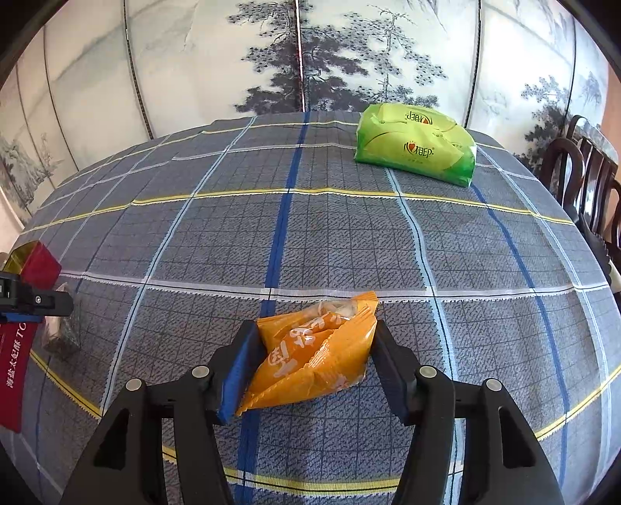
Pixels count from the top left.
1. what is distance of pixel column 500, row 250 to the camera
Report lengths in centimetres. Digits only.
15.8
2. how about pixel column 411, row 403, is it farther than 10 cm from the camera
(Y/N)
N
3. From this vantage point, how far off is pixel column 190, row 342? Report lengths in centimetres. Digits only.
12.3
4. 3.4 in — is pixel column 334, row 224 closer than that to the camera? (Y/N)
N
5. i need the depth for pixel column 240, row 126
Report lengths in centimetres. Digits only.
36.5
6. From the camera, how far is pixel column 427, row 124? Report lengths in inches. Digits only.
8.2
